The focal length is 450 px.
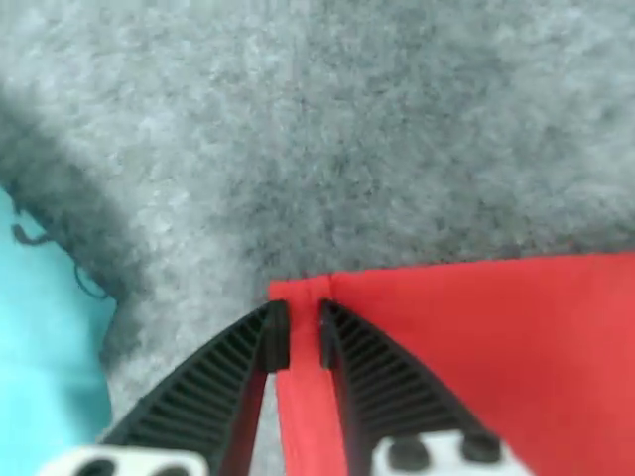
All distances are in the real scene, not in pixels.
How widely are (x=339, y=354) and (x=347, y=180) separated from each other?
46 millimetres

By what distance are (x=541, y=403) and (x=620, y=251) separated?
0.148 feet

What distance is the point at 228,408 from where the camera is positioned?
0.293ft

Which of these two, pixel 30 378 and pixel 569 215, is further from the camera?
pixel 569 215

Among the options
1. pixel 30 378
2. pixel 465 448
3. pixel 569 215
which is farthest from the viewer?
pixel 569 215

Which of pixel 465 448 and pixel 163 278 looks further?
pixel 163 278

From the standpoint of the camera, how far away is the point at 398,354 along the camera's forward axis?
0.332 feet

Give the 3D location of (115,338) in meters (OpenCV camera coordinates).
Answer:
(-0.059, 0.029, 0.131)

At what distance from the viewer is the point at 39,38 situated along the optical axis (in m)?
0.123

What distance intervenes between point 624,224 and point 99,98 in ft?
0.477

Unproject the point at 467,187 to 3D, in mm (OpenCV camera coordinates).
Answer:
(40, -14, 120)

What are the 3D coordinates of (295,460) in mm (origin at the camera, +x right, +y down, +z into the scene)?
(-6, 62, 126)

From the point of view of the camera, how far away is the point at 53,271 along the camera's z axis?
0.344ft

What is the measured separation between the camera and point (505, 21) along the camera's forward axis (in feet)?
0.377

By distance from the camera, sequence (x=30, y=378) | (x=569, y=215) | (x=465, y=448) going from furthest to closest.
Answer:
(x=569, y=215)
(x=30, y=378)
(x=465, y=448)

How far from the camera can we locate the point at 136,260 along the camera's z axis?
0.419 ft

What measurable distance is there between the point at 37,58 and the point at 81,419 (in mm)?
97

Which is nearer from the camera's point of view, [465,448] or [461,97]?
[465,448]

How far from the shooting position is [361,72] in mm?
118

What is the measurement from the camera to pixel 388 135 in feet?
0.393

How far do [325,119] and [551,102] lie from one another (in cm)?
5.8

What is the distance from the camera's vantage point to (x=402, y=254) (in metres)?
0.123
